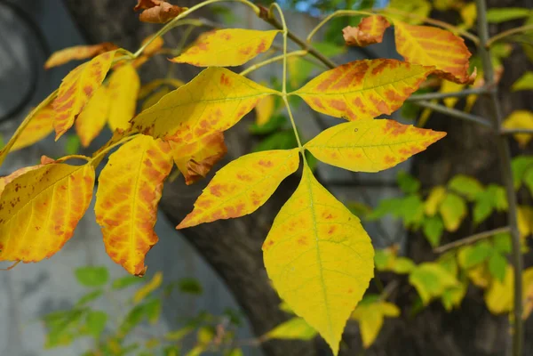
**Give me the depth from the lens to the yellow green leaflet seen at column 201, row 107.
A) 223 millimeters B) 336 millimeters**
B) 336 millimeters

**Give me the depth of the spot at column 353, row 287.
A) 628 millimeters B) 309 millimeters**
B) 309 millimeters

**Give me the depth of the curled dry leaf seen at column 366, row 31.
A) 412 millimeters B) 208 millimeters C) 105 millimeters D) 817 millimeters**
A) 412 millimeters

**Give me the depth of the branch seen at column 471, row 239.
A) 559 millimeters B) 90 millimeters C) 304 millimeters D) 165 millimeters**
A) 559 millimeters

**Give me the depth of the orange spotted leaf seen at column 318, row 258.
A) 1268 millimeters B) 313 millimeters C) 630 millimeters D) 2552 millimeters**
B) 313 millimeters

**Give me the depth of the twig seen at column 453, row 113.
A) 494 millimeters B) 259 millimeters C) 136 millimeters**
A) 494 millimeters

